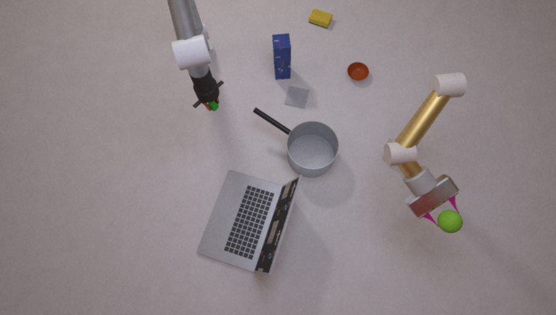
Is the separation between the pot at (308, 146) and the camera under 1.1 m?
No
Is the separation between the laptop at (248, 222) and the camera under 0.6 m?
No
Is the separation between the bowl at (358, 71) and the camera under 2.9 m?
Yes
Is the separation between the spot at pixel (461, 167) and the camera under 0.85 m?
No
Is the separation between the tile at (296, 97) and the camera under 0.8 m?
No
